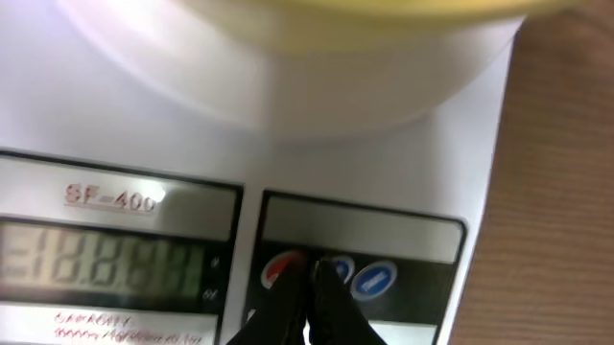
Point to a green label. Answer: I can't answer that: there isn't a green label in the photo.
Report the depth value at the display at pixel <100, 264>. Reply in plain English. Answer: Roughly 8.4 centimeters from the viewpoint.
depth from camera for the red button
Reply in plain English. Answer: The depth is 9.3 centimeters.
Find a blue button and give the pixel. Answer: <375, 279>
